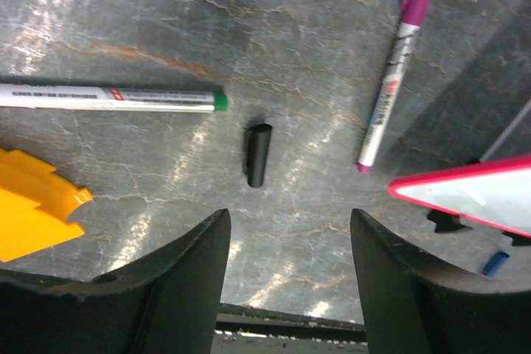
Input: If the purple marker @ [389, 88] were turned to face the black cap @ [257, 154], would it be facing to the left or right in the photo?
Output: left
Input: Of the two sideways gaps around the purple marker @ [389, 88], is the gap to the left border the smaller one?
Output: no
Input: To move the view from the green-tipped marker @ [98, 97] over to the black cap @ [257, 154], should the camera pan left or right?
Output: right
